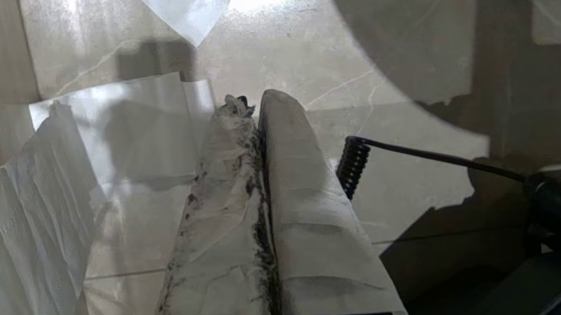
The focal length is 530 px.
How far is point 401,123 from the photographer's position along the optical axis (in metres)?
0.621

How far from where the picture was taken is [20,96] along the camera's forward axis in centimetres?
51.3

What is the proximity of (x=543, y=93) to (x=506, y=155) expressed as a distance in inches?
3.05

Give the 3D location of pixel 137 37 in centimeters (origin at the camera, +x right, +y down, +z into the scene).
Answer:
(-15.5, -13.1, 56.0)

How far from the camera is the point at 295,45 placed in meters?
0.583

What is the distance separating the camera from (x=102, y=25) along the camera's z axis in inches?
21.67

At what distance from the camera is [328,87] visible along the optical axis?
601mm

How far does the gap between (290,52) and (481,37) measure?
0.205 meters

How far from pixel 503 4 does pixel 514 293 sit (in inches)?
12.23

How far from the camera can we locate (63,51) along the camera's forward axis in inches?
21.79

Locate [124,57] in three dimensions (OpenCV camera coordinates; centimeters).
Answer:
(-17.0, -11.0, 56.5)

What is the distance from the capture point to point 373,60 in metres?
0.597

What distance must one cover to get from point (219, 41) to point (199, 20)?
0.031 meters

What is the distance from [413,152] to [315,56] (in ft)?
0.526

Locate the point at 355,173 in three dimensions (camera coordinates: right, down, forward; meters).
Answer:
(0.083, 0.017, 0.625)

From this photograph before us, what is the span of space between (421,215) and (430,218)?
1.2 cm

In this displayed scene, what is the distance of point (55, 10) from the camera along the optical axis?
0.538 m

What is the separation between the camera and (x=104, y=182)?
1.990ft
